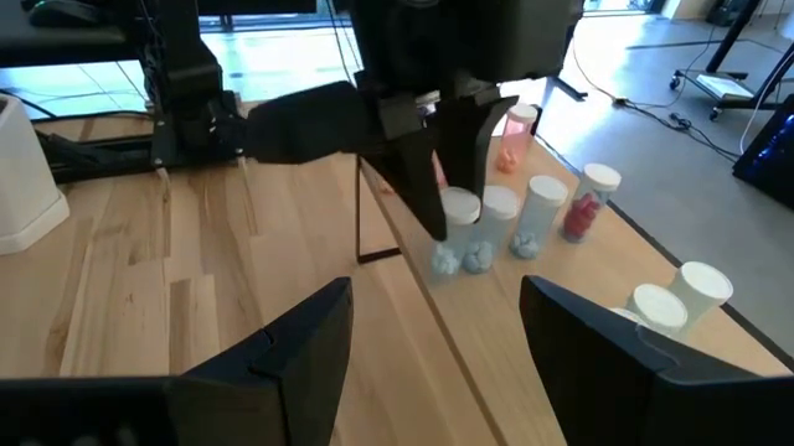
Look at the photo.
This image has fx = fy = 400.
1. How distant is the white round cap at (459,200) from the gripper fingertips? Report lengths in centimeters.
around 15.2 cm
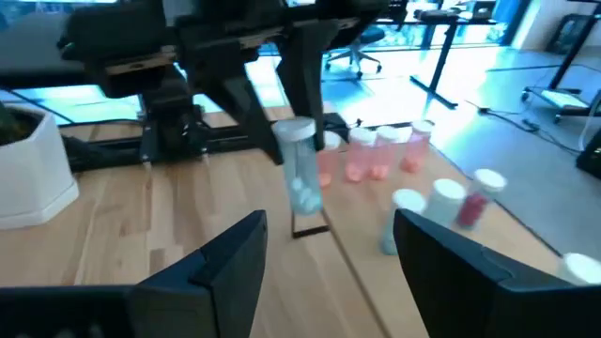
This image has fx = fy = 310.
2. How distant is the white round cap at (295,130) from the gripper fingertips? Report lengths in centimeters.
around 9.0 cm
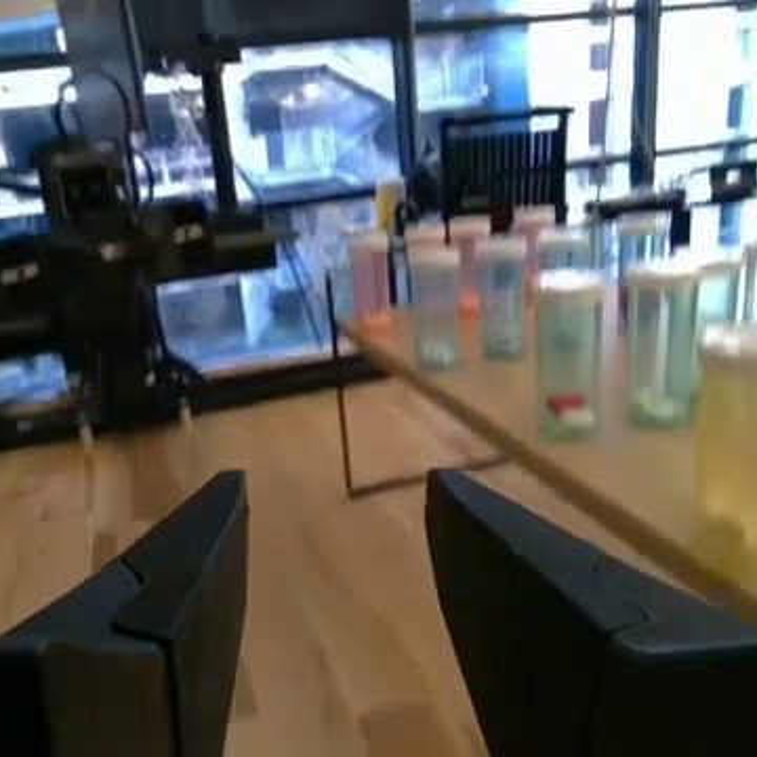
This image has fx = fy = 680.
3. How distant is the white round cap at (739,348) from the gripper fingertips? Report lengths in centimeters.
around 11.2 cm
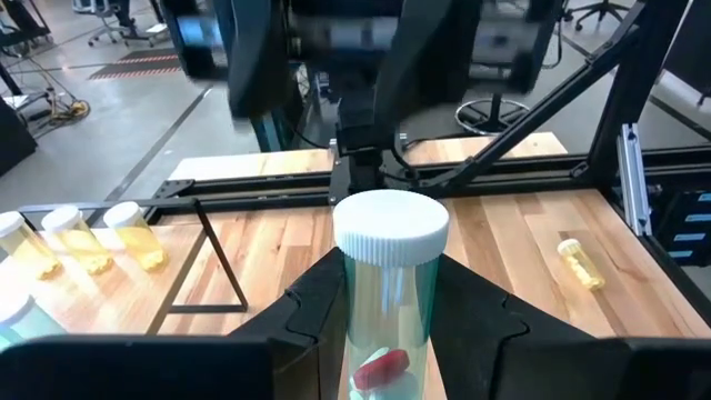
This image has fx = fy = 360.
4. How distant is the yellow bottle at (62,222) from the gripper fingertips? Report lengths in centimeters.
around 31.2 cm
